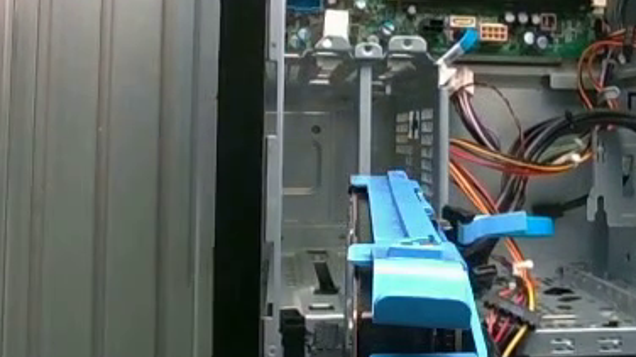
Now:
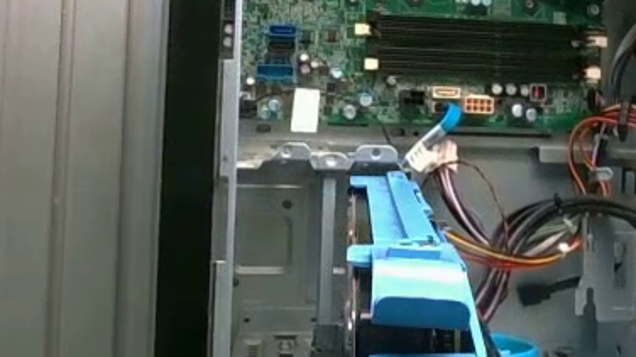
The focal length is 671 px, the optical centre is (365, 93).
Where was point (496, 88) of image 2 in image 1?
[509, 17]
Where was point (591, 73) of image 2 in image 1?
[597, 1]
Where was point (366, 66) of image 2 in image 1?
out of view
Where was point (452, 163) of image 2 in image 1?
[469, 86]
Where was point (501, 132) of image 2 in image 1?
[514, 61]
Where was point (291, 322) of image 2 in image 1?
[321, 238]
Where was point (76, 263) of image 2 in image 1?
[121, 186]
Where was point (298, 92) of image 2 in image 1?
[329, 13]
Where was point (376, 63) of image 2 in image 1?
out of view
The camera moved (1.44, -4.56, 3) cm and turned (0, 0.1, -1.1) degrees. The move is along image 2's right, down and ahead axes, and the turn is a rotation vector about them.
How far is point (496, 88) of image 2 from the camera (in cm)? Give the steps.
Same point in image 1: (509, 17)
Lens distortion: small
With the camera's turn undone = (509, 17) rotated by (0, -0.1, 1.1) degrees = (509, 20)
Parallax in y = 20 - 88 = -68 px
Pixels from centre = 20 - 93 = -73 px
Depth = (focal length * move down - pixels from centre * move ahead) / parallax = (671 * (-4.56) - (-73) * 3) / (-68) = (-3059.76 - (-219)) / (-68) = -2840.76 / (-68) = 41.8 cm
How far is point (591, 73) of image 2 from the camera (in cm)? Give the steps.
Same point in image 1: (597, 1)
Lens distortion: small
With the camera's turn undone = (597, 1) rotated by (0, -0.1, 1.1) degrees = (597, 6)
Parallax in y = 6 - 73 = -67 px
Pixels from centre = 6 - 93 = -87 px
Depth = (focal length * move down - pixels from centre * move ahead) / parallax = (671 * (-4.56) - (-87) * 3) / (-67) = (-3059.76 - (-261)) / (-67) = -2798.76 / (-67) = 41.8 cm
